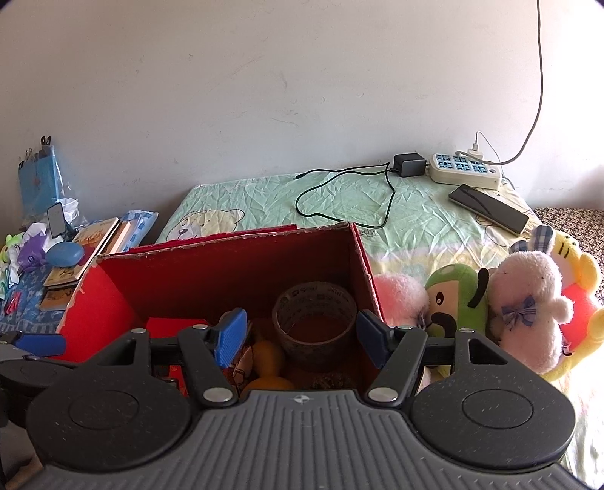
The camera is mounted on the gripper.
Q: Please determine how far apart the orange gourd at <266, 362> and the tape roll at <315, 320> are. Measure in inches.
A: 3
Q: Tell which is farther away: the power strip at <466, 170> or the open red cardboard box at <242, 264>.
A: power strip
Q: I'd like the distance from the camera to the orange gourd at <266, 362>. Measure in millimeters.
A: 230
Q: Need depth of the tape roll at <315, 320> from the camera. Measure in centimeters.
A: 29
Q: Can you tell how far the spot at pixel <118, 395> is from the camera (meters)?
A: 0.05
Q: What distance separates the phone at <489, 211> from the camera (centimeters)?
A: 40
